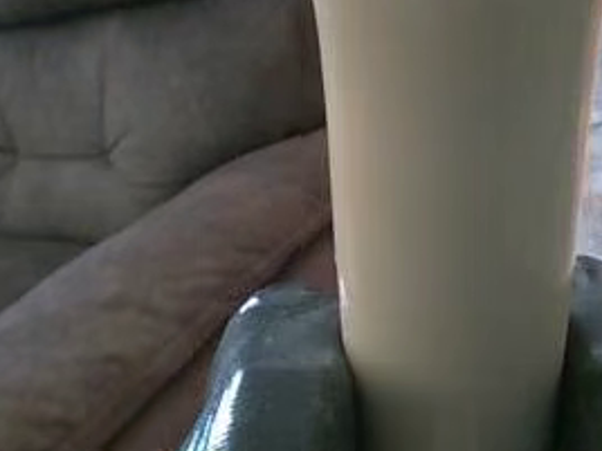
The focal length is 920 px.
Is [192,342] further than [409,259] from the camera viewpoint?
Yes

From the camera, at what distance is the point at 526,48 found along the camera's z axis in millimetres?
67

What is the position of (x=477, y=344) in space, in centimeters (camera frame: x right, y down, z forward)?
(1.4, 1.0, 7.4)

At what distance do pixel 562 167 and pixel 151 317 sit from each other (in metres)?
0.786

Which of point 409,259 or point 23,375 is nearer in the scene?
point 409,259

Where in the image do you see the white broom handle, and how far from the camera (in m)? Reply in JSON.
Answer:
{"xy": [445, 160], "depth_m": 0.070}

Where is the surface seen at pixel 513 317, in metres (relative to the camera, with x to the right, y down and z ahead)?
(0.017, 0.007, 0.073)

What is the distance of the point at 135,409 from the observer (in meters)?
0.818

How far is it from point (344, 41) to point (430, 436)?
34 millimetres

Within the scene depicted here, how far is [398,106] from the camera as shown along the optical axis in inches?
2.70

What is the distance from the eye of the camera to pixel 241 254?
34.85 inches

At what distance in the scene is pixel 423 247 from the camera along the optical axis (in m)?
0.073

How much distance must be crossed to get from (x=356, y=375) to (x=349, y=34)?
28mm

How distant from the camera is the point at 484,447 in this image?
0.078 m

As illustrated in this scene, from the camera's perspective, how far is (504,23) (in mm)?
65

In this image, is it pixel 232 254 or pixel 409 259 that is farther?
pixel 232 254

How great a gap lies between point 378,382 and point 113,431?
0.769m

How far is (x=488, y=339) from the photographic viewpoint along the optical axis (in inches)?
2.90
